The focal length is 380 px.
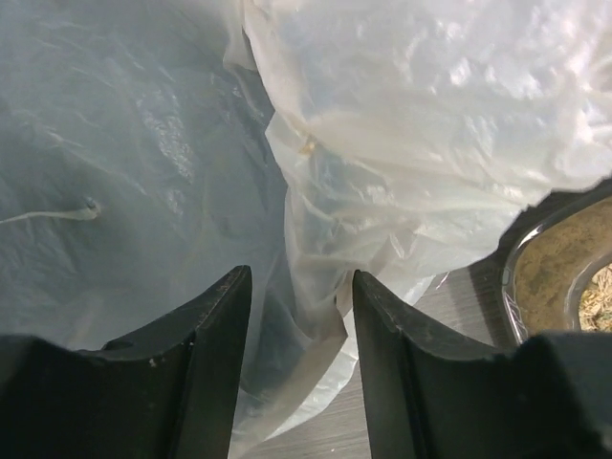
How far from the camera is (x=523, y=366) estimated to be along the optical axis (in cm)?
4.0

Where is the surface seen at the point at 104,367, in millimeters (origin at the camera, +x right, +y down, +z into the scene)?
(-25, 17, 46)

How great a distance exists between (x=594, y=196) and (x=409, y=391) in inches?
14.57

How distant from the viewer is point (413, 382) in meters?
0.068

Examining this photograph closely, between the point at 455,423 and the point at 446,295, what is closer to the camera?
the point at 455,423

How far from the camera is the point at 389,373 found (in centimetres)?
8.6

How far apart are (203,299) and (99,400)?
5.7 centimetres

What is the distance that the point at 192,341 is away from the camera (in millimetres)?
77

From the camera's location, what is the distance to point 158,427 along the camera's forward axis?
0.064 meters

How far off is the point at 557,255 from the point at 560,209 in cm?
4.5

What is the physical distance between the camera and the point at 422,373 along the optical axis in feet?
0.208

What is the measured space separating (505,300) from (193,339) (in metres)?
0.377

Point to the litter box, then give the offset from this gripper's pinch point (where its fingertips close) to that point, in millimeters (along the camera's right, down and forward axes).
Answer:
(507,268), offset (197, 19, 212)

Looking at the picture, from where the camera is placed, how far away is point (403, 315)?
9.5cm

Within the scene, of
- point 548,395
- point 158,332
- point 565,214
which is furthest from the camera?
point 565,214

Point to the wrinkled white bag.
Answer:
(430, 115)

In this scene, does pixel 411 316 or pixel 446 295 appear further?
pixel 446 295

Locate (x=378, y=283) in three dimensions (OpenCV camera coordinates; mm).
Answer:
(23, 17, 119)

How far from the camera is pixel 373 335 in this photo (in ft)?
0.346
